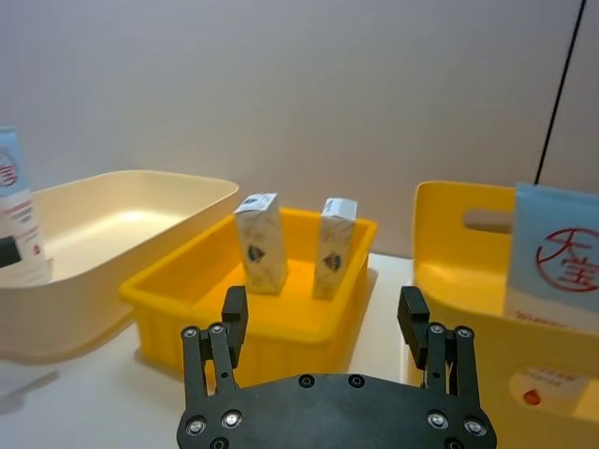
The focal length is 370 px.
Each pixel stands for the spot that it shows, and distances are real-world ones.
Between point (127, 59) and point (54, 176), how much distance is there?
31.3 centimetres

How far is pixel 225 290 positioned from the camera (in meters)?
0.42

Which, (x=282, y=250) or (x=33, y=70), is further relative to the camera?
(x=33, y=70)

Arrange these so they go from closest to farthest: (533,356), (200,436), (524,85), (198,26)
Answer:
(200,436) < (533,356) < (524,85) < (198,26)

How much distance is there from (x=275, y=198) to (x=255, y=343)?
19.6 cm

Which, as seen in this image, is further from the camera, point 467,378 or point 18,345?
point 18,345

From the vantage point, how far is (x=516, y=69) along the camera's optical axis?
0.40 m

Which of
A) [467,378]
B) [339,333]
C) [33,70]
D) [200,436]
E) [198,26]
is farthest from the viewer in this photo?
[33,70]

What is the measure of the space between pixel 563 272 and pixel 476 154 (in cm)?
27.2

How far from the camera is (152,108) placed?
0.58m

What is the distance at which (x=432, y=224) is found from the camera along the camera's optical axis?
470mm

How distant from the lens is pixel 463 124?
0.44m

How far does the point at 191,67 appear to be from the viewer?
0.53 metres

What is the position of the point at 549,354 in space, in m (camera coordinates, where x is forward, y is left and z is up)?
(0.191, -0.130, -0.068)

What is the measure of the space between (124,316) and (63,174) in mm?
499

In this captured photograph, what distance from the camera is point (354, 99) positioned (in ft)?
1.55

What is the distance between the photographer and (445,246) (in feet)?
1.56

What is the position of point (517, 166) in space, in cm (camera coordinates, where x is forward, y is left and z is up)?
(43.4, -25.7, 6.9)

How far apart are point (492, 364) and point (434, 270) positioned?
0.28 m

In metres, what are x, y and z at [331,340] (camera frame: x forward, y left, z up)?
(0.248, -0.021, -0.078)

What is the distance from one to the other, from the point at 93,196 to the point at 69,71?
0.730 feet

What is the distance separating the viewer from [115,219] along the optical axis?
610mm

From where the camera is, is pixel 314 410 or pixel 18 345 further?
pixel 18 345
